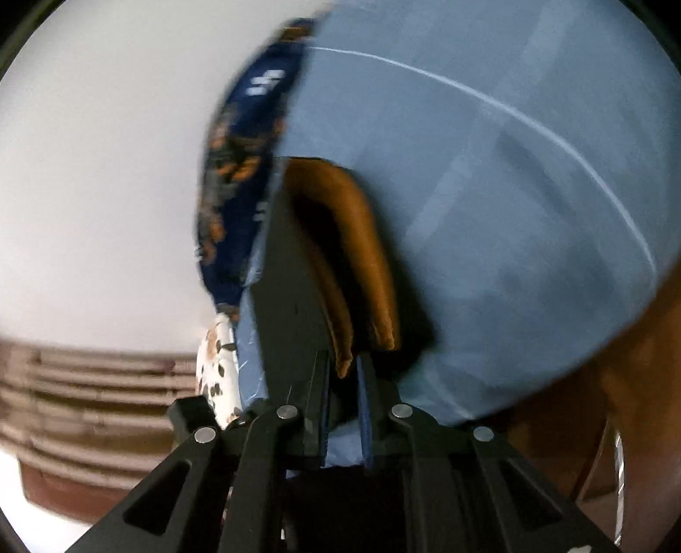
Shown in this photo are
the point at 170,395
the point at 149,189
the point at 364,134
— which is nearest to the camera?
the point at 364,134

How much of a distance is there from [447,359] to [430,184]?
9.4 cm

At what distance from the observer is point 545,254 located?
0.263 feet

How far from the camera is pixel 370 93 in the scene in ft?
0.634

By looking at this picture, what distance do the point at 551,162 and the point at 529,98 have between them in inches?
1.37

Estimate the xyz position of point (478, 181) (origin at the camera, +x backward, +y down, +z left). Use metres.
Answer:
(-0.109, -0.046, -0.065)

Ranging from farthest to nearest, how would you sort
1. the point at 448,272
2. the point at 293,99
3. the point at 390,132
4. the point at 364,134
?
the point at 293,99, the point at 364,134, the point at 390,132, the point at 448,272

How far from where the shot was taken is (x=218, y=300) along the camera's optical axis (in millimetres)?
766

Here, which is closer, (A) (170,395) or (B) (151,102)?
(B) (151,102)

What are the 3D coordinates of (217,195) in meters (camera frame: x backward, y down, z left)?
(-0.533, -0.183, 0.271)

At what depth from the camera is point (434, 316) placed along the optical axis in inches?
5.20

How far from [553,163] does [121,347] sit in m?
1.606

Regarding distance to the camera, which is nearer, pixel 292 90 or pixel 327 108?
pixel 327 108

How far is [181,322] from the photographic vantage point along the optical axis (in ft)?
3.432

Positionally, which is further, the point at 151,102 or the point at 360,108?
the point at 151,102

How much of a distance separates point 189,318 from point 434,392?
1173mm

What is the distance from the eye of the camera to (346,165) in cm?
22.7

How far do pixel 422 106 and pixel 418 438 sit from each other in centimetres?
17.5

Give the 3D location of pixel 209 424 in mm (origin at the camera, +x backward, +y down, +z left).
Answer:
(-313, 212, 193)

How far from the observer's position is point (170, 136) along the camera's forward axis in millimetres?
519

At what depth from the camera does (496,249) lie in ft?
0.332

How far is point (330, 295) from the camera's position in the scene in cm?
15.9
